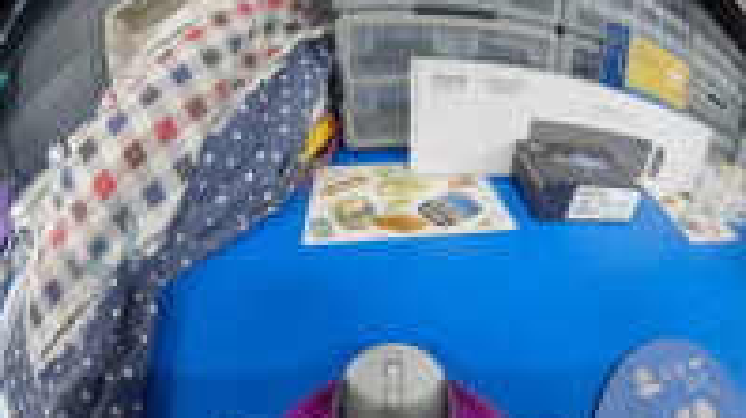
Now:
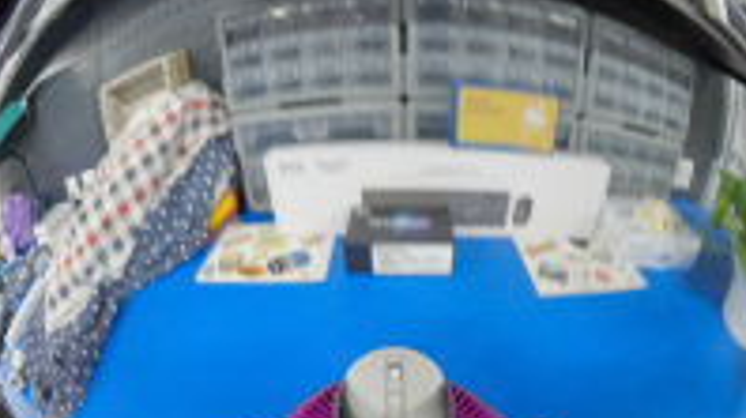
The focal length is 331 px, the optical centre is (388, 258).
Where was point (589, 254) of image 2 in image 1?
[697, 208]
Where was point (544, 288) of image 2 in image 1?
[692, 238]
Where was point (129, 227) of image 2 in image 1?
[177, 161]
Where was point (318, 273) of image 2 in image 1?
[503, 220]
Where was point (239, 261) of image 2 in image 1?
[368, 210]
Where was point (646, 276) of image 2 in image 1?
[734, 231]
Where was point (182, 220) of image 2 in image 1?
[271, 149]
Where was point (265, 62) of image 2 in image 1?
out of view
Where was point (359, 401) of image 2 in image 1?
moved
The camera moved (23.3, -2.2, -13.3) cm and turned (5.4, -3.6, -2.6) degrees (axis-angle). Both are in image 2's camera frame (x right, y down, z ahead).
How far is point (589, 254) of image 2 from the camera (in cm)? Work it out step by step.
In image 1: (697, 208)
Lens distortion: too large to triangulate
Estimated depth: about 46.4 cm
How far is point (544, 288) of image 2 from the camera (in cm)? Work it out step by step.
In image 1: (692, 238)
Lens distortion: too large to triangulate
Estimated depth: about 41.2 cm
